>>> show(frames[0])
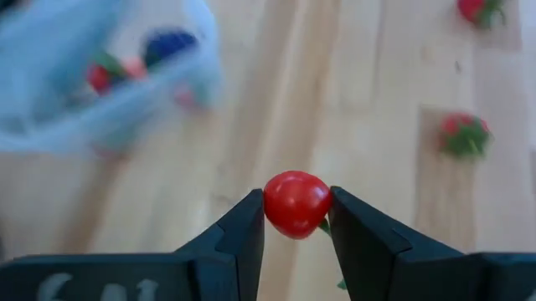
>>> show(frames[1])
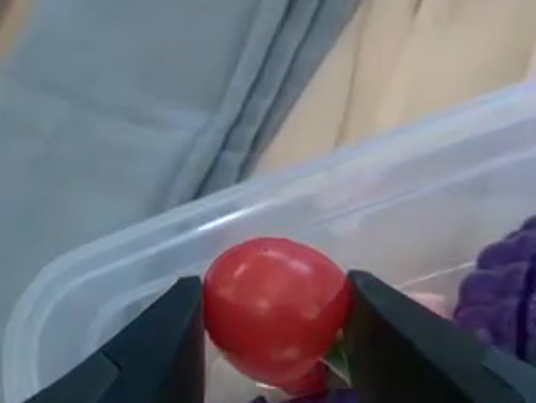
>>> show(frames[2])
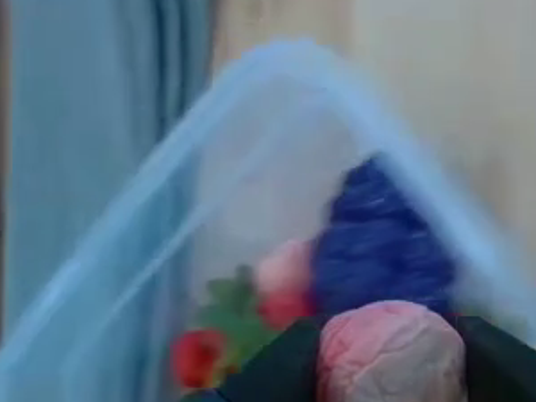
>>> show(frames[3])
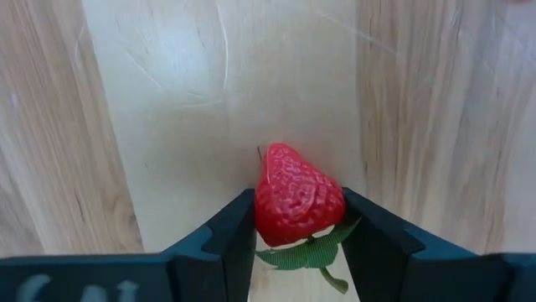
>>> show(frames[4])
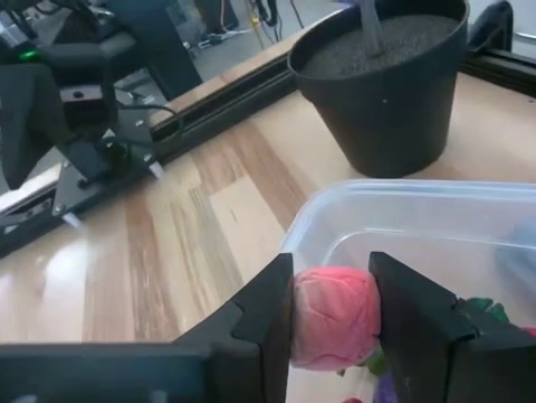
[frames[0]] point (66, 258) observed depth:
4cm
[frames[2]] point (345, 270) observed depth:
17cm
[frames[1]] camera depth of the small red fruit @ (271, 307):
10cm
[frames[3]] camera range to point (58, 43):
9cm
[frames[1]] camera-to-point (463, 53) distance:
22cm
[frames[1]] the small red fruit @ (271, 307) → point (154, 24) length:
16cm
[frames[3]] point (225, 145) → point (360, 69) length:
6cm
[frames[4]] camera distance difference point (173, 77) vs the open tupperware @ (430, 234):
64cm
